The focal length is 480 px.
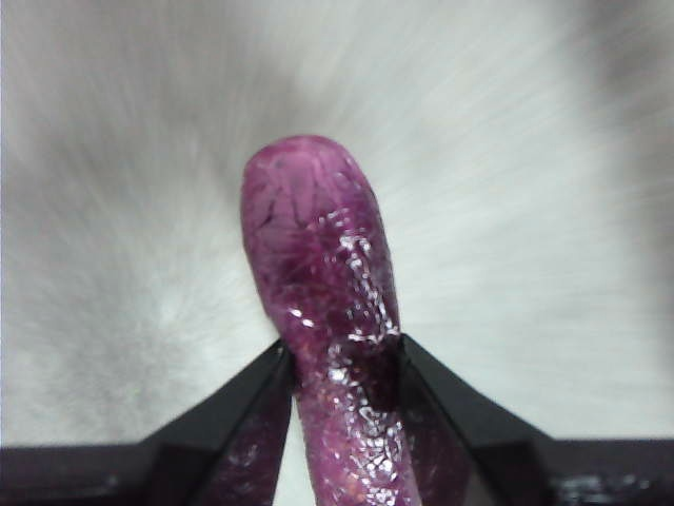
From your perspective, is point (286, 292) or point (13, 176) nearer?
point (286, 292)

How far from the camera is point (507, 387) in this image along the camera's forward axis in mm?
237

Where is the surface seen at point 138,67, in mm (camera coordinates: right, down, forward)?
(-82, -74, 191)

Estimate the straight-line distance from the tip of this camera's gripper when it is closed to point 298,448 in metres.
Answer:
0.108

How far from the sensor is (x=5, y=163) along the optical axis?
18.6 centimetres

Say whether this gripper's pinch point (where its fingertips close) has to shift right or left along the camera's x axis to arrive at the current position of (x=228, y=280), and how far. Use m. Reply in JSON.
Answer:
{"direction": "left", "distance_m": 0.050}

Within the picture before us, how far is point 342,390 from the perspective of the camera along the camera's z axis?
0.386 feet

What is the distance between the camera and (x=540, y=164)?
0.226 m

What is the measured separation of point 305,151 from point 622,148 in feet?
0.622

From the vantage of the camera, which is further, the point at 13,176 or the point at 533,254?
the point at 533,254

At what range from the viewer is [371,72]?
0.208m

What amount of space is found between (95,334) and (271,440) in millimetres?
126

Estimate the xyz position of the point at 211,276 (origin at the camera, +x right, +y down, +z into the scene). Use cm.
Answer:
(-5.7, 1.0, 20.3)

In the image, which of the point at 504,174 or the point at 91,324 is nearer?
the point at 91,324

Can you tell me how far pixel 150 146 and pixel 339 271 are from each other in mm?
124

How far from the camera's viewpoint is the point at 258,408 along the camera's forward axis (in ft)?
0.310

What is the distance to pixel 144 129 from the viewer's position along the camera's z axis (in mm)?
194

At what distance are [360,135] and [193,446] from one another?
0.532ft

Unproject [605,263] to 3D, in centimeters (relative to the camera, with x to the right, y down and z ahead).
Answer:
(12.9, 0.5, 23.9)

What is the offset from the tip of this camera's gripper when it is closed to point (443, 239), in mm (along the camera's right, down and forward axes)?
(46, -33, 89)

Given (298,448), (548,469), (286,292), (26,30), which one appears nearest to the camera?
(548,469)

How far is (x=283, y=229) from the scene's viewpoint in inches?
4.33

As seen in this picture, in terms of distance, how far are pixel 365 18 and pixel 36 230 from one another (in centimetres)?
16.0

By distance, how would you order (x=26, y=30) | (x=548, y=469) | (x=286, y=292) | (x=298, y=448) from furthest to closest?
(x=298, y=448) > (x=26, y=30) > (x=286, y=292) > (x=548, y=469)

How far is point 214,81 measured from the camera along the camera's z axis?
19.7cm

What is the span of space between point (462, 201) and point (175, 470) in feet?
0.608

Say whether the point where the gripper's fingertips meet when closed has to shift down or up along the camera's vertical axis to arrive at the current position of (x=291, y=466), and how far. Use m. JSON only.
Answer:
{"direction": "down", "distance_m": 0.070}
